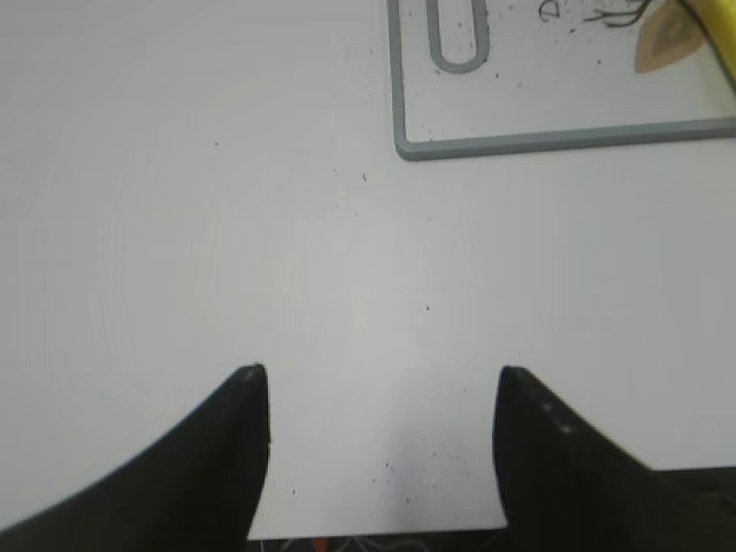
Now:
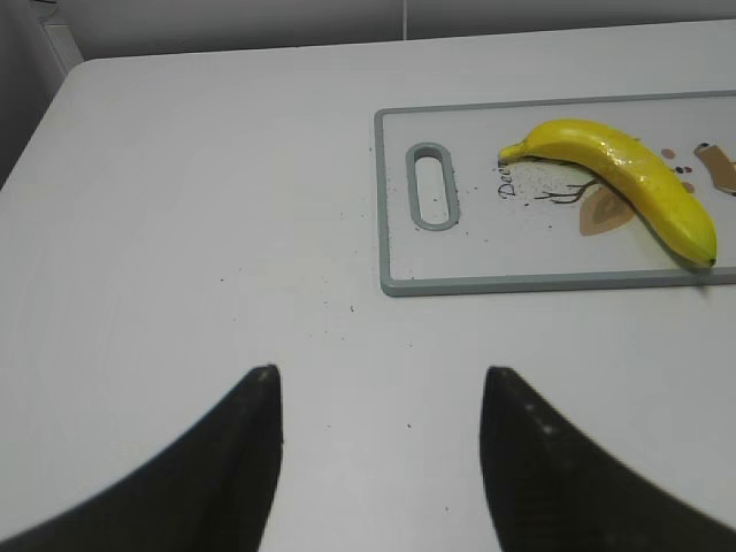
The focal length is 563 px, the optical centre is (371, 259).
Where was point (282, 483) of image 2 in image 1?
[302, 370]
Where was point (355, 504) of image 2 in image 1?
[376, 390]
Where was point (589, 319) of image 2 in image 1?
[633, 182]
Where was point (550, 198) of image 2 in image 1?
[602, 19]
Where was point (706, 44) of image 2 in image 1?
out of view
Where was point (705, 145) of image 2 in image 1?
out of view
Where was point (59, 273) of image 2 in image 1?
[36, 140]
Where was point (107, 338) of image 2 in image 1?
[103, 218]
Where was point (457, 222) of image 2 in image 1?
[485, 60]
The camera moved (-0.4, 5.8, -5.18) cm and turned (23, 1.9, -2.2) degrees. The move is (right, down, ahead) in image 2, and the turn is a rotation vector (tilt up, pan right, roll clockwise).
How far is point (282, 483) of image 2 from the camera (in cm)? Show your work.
In image 1: (302, 370)
Lens distortion: small
Corrected for the turn = (302, 370) rotated by (-23, -1.9, 2.2) degrees = (258, 638)
Shift in y = 638 - 483 = 155 px
Pixels from centre = 638 - 259 = 379 px
Depth = (focal length * move down - pixels from centre * move ahead) / shift = (563 * 5.8 - 379 * (-5.18)) / 155 = (3265.4 - (-1963.22)) / 155 = 5228.62 / 155 = 33.7 cm
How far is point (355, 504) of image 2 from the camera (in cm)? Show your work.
In image 1: (376, 390)
Lens distortion: small
Corrected for the turn = (376, 390) rotated by (-23, -1.9, 2.2) degrees = (345, 669)
Shift in y = 669 - 504 = 165 px
Pixels from centre = 669 - 259 = 410 px
Depth = (focal length * move down - pixels from centre * move ahead) / shift = (563 * 5.8 - 410 * (-5.18)) / 165 = (3265.4 - (-2123.8)) / 165 = 5389.2 / 165 = 32.7 cm
